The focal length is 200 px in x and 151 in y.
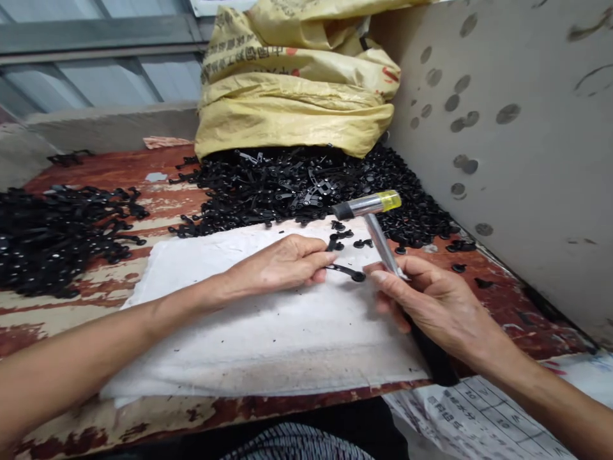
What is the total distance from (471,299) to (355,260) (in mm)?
141

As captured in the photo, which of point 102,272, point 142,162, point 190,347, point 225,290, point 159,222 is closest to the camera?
point 225,290

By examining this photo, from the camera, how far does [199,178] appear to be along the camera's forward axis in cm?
46.8

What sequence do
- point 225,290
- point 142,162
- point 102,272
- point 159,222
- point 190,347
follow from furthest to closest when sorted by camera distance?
1. point 142,162
2. point 159,222
3. point 102,272
4. point 190,347
5. point 225,290

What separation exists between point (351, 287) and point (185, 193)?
44.0 centimetres

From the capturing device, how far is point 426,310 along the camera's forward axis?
0.16m

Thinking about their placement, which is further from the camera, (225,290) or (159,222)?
(159,222)

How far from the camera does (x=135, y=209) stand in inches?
15.42

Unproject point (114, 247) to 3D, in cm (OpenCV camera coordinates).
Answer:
(-31.1, 3.8, 31.1)

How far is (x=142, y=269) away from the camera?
1.013 feet

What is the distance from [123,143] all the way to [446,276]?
89.9 cm

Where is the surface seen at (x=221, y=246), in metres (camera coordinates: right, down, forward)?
(-0.133, 0.035, 0.307)

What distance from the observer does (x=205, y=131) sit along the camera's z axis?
1.421 feet

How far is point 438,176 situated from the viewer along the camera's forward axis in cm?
36.5

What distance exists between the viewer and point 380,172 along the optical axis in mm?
424

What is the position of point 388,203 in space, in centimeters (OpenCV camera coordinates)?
(7.7, -3.3, 18.9)

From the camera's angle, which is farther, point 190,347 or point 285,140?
point 285,140

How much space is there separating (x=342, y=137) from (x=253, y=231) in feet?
0.91

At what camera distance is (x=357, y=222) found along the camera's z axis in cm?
33.1

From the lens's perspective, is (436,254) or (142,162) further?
(142,162)

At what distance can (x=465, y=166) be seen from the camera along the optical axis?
1.019 feet

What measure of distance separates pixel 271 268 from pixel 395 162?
0.43m

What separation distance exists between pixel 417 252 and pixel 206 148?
48.4cm
